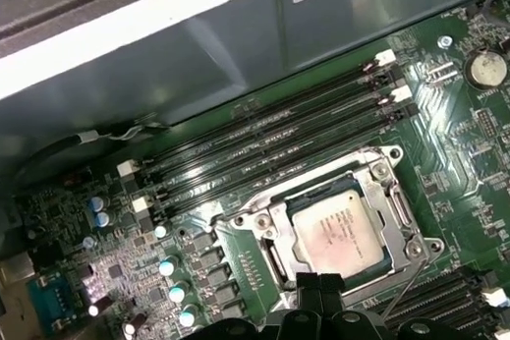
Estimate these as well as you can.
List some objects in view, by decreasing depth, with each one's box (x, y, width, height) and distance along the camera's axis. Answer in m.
cylindrical capacitor: [83, 236, 14, 15], 0.214 m
cylindrical capacitor: [89, 197, 16, 16], 0.209 m
cylindrical capacitor: [95, 211, 15, 17], 0.208 m
cylindrical capacitor: [154, 223, 15, 16], 0.208 m
metal CPU socket: [227, 146, 216, 159], 0.207 m
cylindrical capacitor: [158, 255, 21, 22], 0.206 m
cylindrical capacitor: [168, 281, 22, 23], 0.205 m
cylindrical capacitor: [179, 304, 19, 24], 0.205 m
cylindrical capacitor: [88, 296, 26, 20], 0.203 m
cylindrical capacitor: [123, 313, 24, 23], 0.202 m
black cable: [13, 135, 70, 52], 0.167 m

